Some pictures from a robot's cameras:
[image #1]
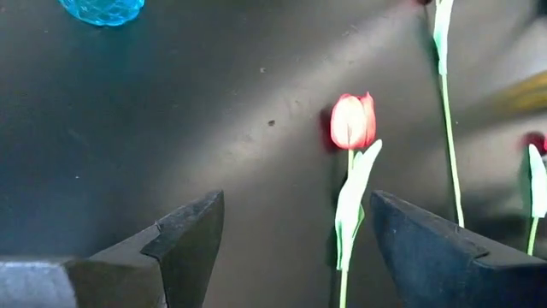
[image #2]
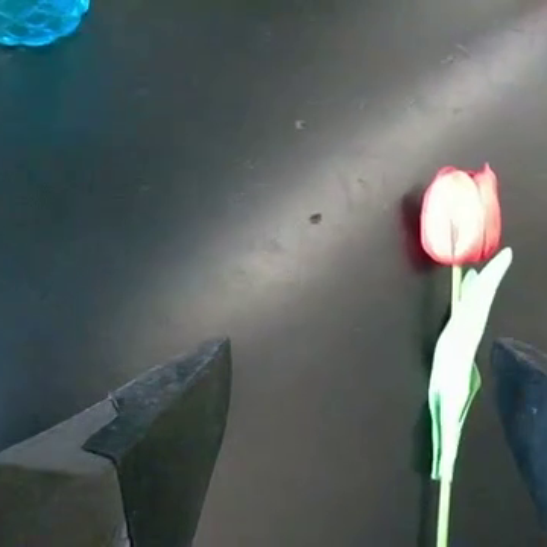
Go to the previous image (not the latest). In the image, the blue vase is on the left.
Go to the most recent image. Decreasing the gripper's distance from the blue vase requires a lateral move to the left.
